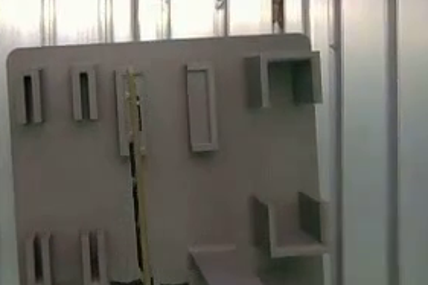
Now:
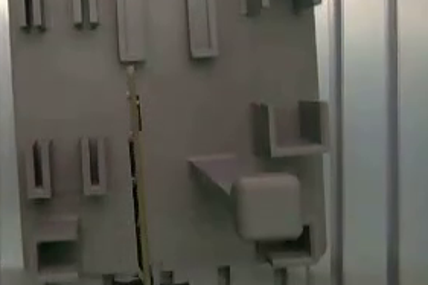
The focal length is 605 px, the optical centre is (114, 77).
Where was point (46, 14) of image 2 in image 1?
[46, 111]
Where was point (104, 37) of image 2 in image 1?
[104, 132]
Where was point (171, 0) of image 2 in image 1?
[171, 91]
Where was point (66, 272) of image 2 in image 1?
out of view
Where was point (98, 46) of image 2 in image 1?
[98, 141]
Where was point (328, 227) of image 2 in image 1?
out of view
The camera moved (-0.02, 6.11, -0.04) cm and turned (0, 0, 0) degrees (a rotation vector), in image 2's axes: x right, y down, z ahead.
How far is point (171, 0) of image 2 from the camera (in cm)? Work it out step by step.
Match in image 1: (171, 91)
Lens distortion: small
With the camera's turn undone = (171, 91) rotated by (0, 0, 0) degrees = (171, 91)
Shift in y = 91 - 0 = 91 px
Pixels from centre = 91 - 77 = 14 px
Depth = (focal length * move down - pixels from centre * move ahead) / shift = (605 * 6.11 - 14 * (-0.04)) / 91 = (3696.55 - (-0.56)) / 91 = 3697.11 / 91 = 40.6 cm
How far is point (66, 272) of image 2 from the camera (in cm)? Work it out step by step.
Match in image 1: out of view, so can't triangulate
Depth: about 37.2 cm
